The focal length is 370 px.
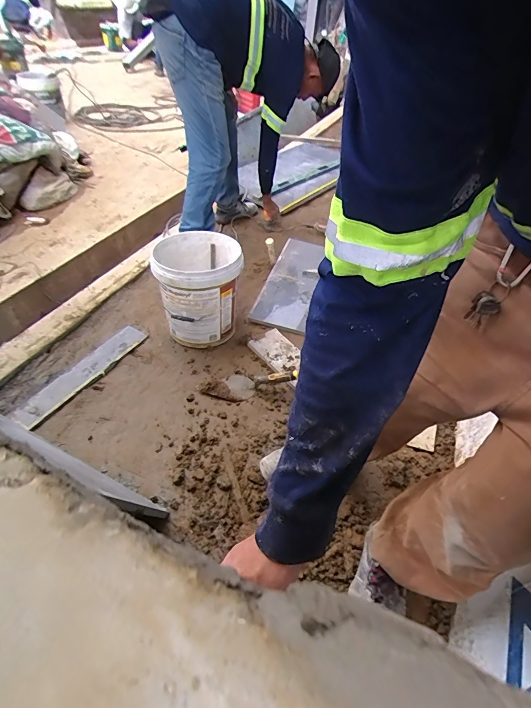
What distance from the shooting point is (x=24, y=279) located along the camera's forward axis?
5.536 feet

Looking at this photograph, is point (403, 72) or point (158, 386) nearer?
point (403, 72)

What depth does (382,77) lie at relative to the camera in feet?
0.68

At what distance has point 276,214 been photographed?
193.8 centimetres

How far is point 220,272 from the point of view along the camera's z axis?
3.760ft

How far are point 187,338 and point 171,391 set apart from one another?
0.20 meters

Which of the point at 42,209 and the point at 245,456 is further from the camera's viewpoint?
the point at 42,209

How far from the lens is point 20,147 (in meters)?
1.99

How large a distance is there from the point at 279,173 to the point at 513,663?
2271 mm

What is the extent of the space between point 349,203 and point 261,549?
0.29m

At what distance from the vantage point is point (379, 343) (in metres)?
0.29

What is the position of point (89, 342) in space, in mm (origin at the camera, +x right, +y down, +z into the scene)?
(-647, -42, 1374)

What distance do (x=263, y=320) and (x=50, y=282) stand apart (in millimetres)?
1063

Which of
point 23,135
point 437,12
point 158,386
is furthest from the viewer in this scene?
point 23,135

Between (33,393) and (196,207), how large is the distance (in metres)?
0.91

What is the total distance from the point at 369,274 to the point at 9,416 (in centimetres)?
121.5

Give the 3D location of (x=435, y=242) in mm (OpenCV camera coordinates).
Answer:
(113, -74, 248)

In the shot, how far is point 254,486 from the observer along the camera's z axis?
97.7cm

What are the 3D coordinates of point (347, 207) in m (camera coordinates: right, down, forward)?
(0.056, -0.100, 0.253)

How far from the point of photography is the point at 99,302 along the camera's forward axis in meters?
1.52

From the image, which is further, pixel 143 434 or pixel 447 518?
pixel 143 434

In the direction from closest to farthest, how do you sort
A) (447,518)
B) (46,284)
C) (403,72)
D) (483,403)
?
(403,72) < (483,403) < (447,518) < (46,284)

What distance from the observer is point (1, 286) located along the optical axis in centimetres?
162.0
